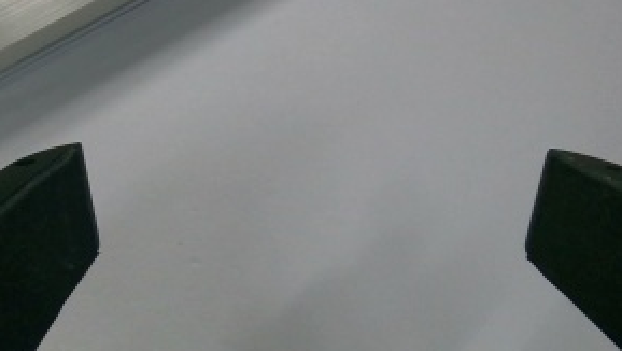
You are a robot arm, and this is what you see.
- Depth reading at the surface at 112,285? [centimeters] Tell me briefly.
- 15.8 cm.
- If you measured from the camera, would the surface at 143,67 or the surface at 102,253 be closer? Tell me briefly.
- The surface at 102,253, I think.
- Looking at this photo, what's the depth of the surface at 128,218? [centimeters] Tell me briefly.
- 17.4 cm.
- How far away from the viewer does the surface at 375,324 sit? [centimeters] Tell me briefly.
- Maybe 15.3 cm.
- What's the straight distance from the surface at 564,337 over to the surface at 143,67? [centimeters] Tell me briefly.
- 20.5 cm
